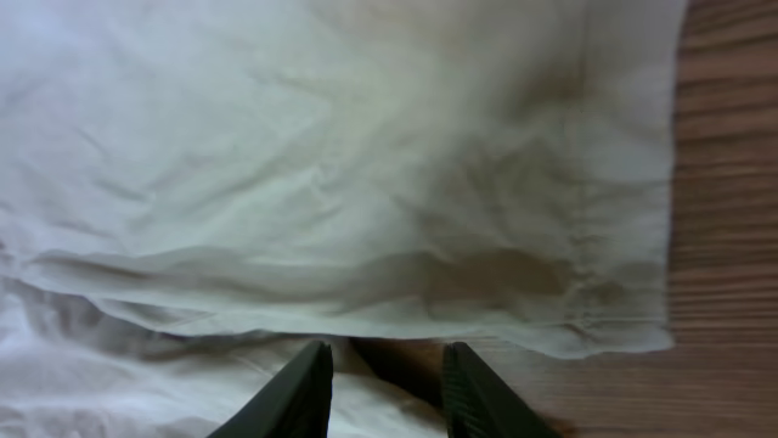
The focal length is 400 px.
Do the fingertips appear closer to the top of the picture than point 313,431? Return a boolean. True
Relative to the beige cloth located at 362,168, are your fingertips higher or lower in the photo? Lower
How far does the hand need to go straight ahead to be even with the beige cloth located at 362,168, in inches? Approximately 3.2 in
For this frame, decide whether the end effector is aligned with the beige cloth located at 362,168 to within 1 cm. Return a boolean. False
